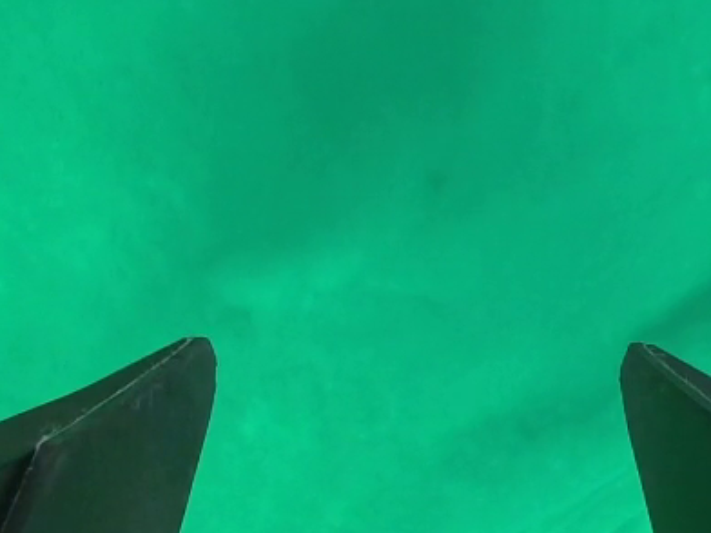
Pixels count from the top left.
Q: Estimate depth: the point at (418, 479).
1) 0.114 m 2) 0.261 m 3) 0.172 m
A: 2
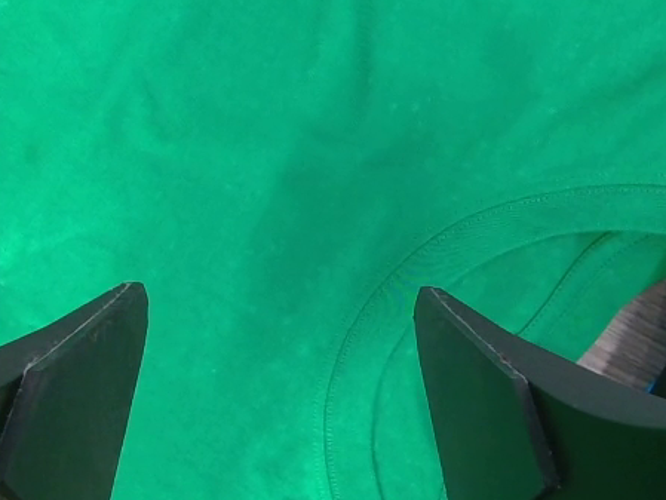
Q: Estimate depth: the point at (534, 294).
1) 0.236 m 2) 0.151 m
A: 1
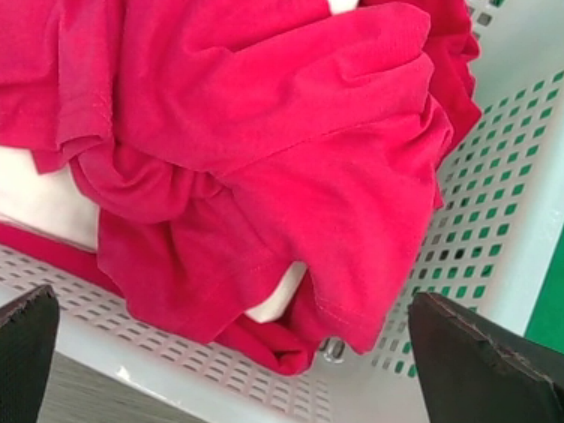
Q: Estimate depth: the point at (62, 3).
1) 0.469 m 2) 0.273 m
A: 2
